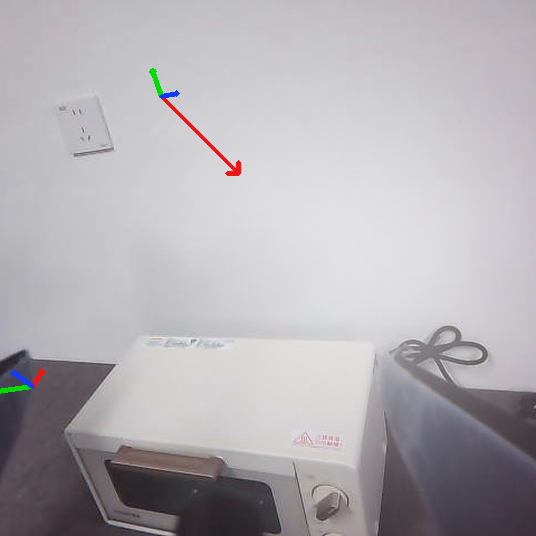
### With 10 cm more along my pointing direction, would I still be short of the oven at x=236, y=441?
Yes.

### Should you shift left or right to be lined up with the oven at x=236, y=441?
right

